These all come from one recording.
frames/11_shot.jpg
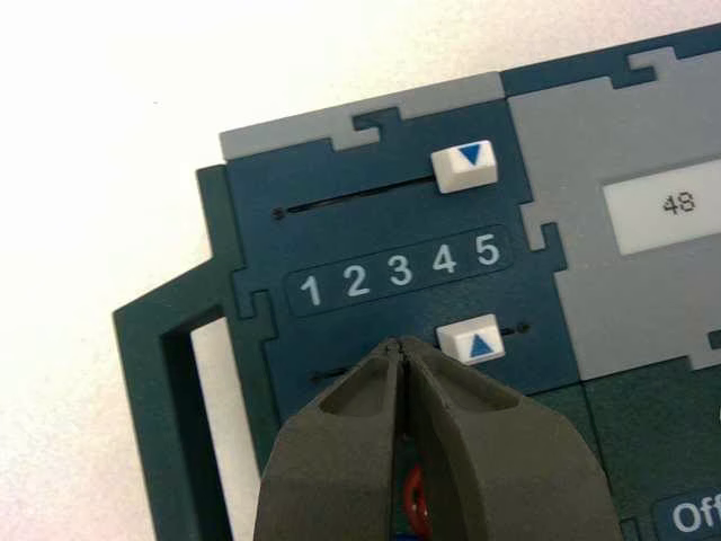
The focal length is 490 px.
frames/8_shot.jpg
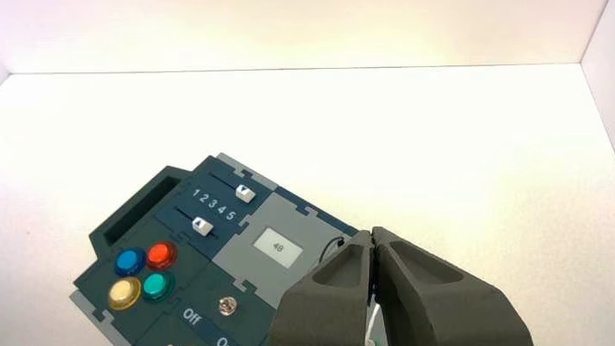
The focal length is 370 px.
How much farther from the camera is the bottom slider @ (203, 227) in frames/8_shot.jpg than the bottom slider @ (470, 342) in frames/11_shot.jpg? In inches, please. 9.6 inches
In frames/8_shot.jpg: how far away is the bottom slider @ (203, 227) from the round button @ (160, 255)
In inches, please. ~2.0 inches
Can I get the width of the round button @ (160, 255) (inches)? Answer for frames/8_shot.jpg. ~1.2 inches
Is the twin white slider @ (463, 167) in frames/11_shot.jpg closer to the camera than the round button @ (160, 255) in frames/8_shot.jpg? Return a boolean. true
